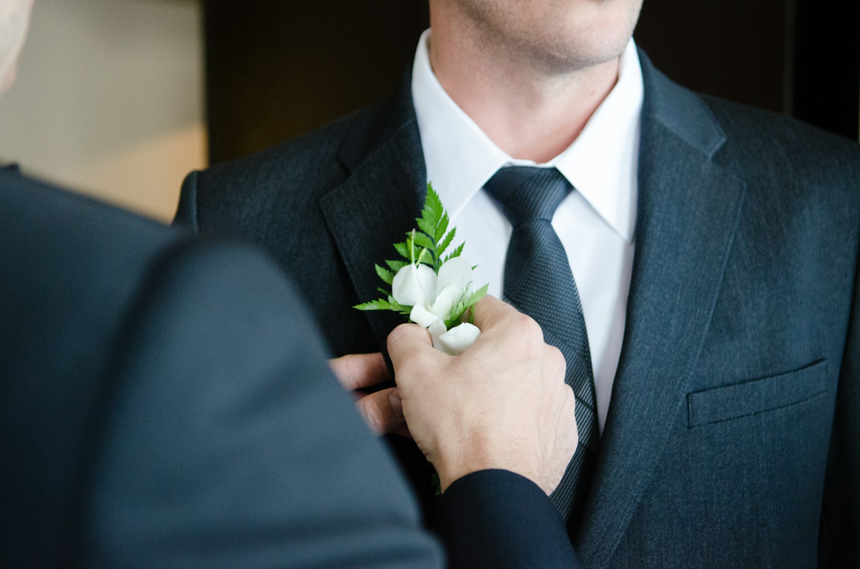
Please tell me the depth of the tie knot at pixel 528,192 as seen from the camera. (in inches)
about 30 inches
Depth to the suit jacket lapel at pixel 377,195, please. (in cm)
about 79 centimeters
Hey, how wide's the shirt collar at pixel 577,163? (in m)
about 0.16 meters
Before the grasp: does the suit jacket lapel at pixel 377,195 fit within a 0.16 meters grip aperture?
yes
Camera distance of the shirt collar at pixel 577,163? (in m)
about 0.78 meters
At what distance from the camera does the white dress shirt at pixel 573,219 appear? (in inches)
about 31 inches
